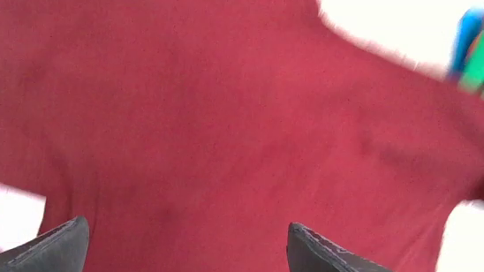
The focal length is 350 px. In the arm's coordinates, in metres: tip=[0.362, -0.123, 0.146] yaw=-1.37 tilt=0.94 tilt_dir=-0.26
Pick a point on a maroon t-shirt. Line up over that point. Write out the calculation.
Maroon t-shirt: at (188, 110)
Where the gripper would land: (102, 198)
Error right in the image ≈ 0.072 m
Error up in the image ≈ 0.072 m
Image right, in the arm's axes = (cos(yaw), sin(yaw)) = (cos(-1.37), sin(-1.37)) = (0.199, -0.980)
Image up, in the arm's axes = (-sin(yaw), cos(yaw)) = (0.980, 0.199)
Move = error right × image right + error up × image up = 0.072 × (0.199, -0.980) + 0.072 × (0.980, 0.199) = (0.085, -0.056) m
New position = tip + move = (0.362, -0.123) + (0.085, -0.056) = (0.447, -0.179) m
Distance to move = √(0.085² + (-0.056)²) = 0.102 m
Lined up before moving (within 0.02 m)? 0.102 ≥ 0.02, so no
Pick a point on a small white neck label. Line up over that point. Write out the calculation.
Small white neck label: at (19, 209)
Where the gripper would land: (102, 198)
Error right in the image ≈ -0.057 m
Error up in the image ≈ -0.005 m
Image right, in the arm's axes = (cos(yaw), sin(yaw)) = (cos(-1.37), sin(-1.37)) = (0.199, -0.980)
Image up, in the arm's axes = (-sin(yaw), cos(yaw)) = (0.980, 0.199)
Move = error right × image right + error up × image up = -0.057 × (0.199, -0.980) + (-0.005) × (0.980, 0.199) = (-0.016, 0.055) m
New position = tip + move = (0.362, -0.123) + (-0.016, 0.055) = (0.346, -0.068) m
Distance to move = √((-0.016)² + 0.055²) = 0.057 m
Lined up before moving (within 0.02 m)? 0.057 ≥ 0.02, so no
